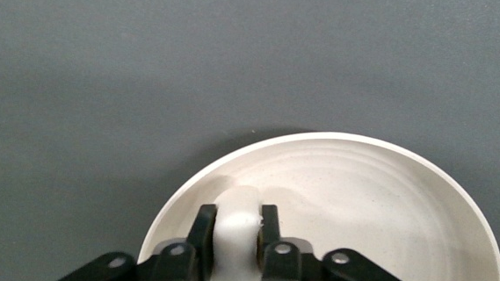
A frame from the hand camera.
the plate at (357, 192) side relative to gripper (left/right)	right
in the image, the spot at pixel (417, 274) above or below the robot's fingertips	below
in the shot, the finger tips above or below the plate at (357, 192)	below
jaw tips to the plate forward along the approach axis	0.03 meters
